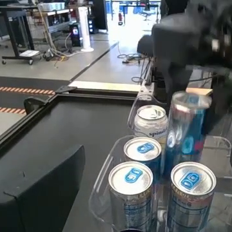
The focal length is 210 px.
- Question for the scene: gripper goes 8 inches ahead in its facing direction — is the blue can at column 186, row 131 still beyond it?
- No
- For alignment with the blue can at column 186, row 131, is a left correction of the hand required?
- No
